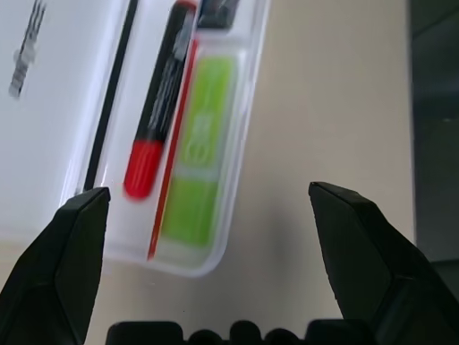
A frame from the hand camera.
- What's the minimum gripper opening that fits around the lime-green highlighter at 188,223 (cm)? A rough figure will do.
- 3 cm
